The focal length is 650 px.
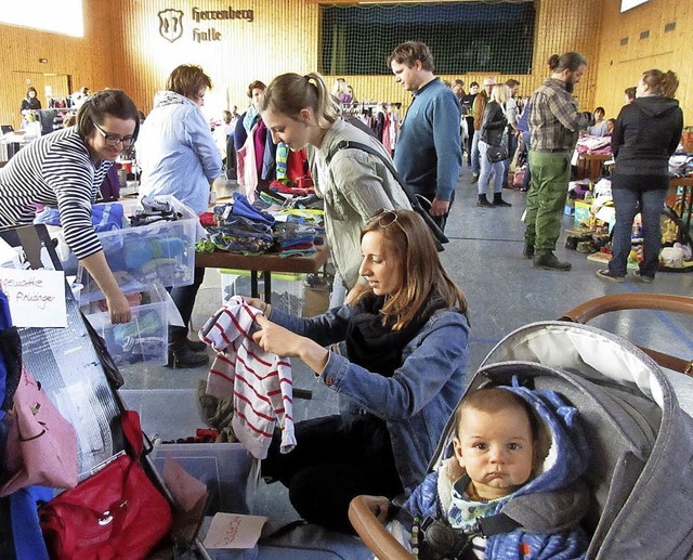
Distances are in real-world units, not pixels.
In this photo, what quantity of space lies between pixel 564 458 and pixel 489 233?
5924mm

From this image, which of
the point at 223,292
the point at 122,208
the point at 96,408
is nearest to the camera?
the point at 96,408

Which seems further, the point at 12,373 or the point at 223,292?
the point at 223,292

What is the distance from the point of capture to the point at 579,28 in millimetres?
15641

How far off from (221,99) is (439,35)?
6.01m

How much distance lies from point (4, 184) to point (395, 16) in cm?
1535

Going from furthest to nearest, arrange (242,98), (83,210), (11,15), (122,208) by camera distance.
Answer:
(242,98)
(11,15)
(122,208)
(83,210)

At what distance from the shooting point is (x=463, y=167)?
13.9 m

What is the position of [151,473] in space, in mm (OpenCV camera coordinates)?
(-538, 533, 1780)

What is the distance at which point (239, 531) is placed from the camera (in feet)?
6.72

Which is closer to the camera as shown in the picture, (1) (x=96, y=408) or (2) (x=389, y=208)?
(1) (x=96, y=408)

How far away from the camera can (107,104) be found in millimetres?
2219

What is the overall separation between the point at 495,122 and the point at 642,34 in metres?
6.53

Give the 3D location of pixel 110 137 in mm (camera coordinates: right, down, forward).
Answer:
(-819, -497, 2252)

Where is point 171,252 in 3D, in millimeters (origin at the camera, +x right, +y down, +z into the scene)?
(-757, -117, 2803)

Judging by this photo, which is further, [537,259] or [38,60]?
[38,60]

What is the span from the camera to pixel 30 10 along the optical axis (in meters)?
15.4

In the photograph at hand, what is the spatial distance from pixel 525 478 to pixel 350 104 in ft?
26.4

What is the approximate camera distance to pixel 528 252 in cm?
580

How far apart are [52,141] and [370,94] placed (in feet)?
50.3

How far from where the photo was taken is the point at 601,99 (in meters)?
15.5

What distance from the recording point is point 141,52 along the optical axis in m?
18.1

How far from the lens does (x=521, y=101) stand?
522 inches
